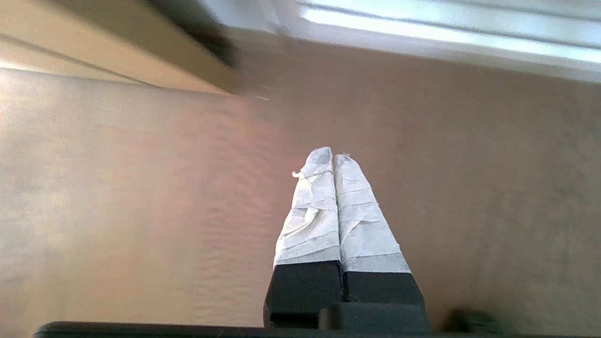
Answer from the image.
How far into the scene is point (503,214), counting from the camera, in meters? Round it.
~0.60 m.

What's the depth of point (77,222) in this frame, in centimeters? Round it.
~64 cm.

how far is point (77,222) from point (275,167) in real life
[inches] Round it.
~17 in.

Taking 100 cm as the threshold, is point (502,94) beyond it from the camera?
Nope.

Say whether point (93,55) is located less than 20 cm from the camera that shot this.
Nope.

